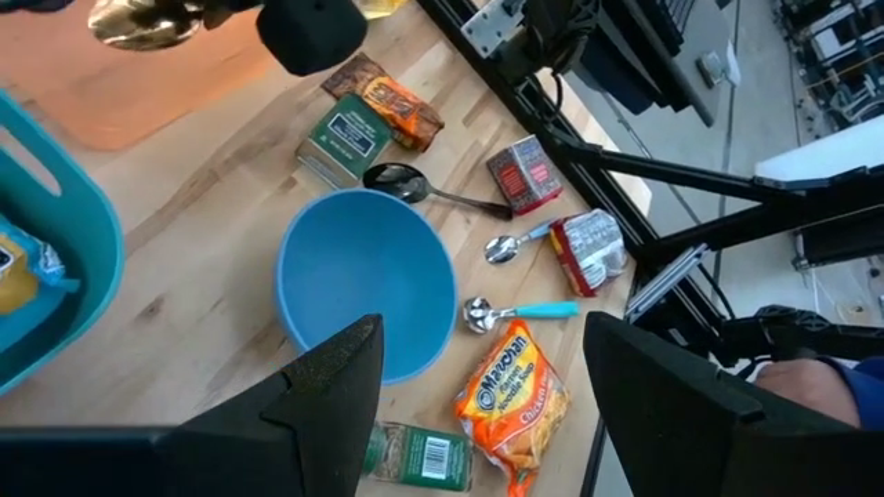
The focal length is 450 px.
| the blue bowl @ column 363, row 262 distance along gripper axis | 27.4cm |
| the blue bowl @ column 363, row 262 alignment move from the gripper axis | left 8.4cm and down 8.9cm |
